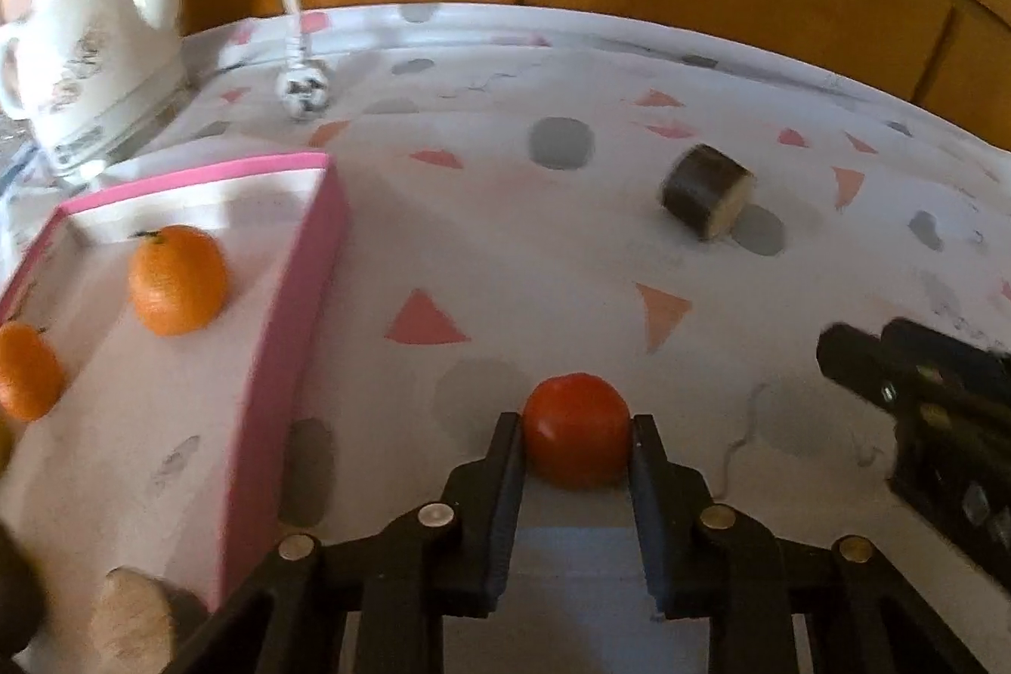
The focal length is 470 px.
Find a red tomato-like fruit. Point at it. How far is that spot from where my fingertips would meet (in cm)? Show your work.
Where the fingertips would meet: pixel (571, 424), depth ≈ 13.1 cm
Red tomato-like fruit: pixel (575, 420), depth ≈ 10.9 cm
Forward = object depth - fingertip depth = 10.9 - 13.1 = -2.2 cm
Right of the fingertips ≈ 0.1 cm
Down from the fingertips ≈ -0.7 cm
Distance = √(forward² + right² + down²) = √((-2.2)² + 0.1² + (-0.7)²) = 2.3 cm
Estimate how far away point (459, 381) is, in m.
0.135
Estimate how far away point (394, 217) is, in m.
0.173
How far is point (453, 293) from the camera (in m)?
0.156
